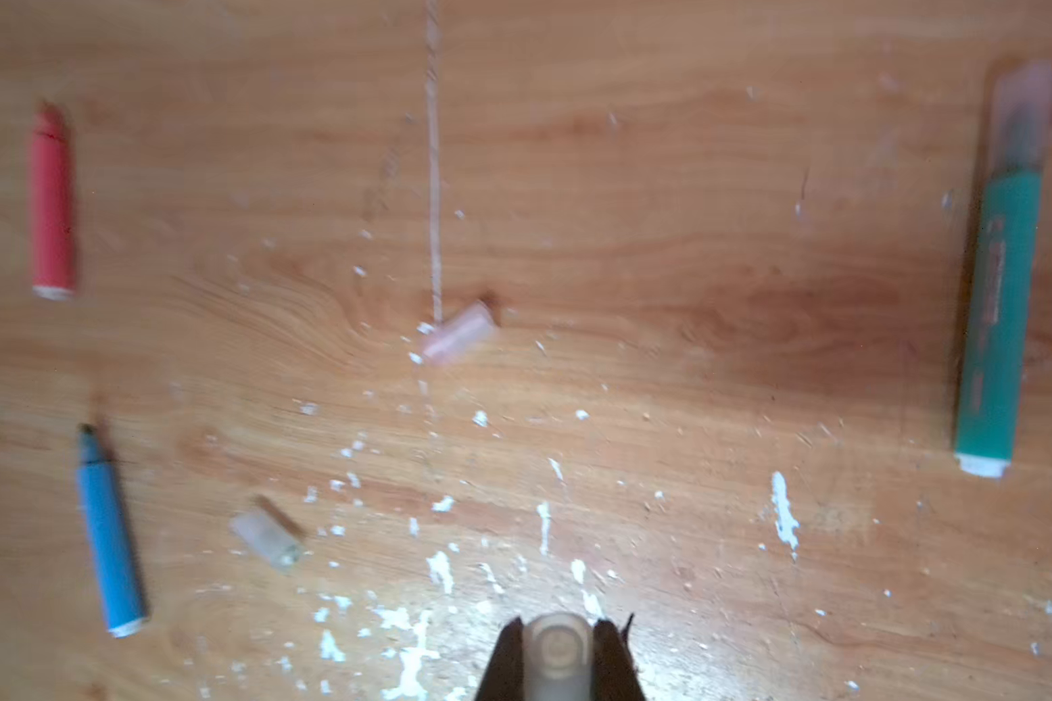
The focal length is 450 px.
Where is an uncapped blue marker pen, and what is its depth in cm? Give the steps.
Pixel: (111, 536)
Opposite edges: (87, 424), (130, 634)
Apparent span = √((130 − 87)² + (634 − 424)²) = 214 px
Real span ≈ 12.5 cm
Depth = focal length × real span / apparent span = 450 × 12.5 / 214 = 26.3 cm
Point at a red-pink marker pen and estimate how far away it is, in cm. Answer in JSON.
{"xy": [51, 205], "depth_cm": 29.6}
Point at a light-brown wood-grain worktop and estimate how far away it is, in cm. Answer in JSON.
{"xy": [696, 205], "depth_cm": 19.7}
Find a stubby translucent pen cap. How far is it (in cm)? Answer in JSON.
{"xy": [460, 333], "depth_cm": 21.6}
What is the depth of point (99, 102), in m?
0.299
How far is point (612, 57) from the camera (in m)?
0.208
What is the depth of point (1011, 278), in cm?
15.7
